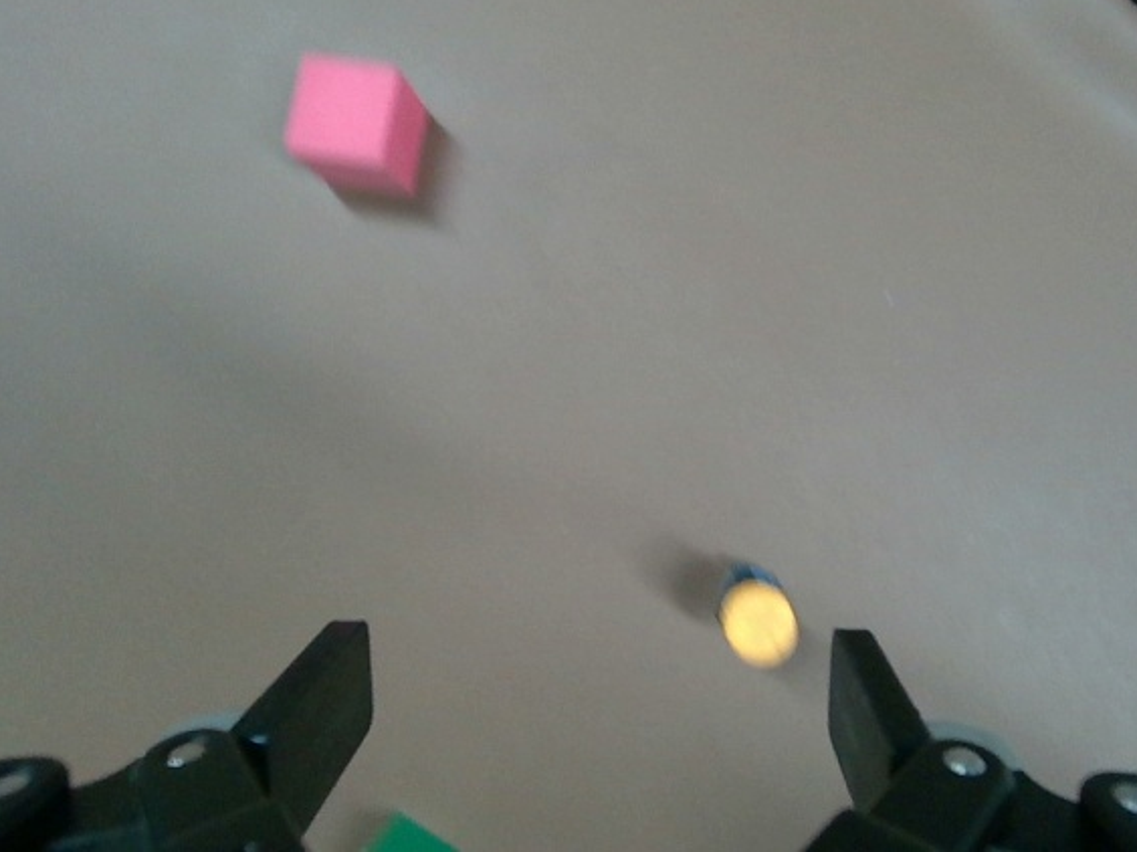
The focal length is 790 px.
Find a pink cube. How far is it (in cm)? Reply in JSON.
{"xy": [358, 120], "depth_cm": 45.6}
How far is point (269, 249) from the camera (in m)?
0.51
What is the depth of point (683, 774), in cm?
48.1
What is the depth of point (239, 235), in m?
0.51
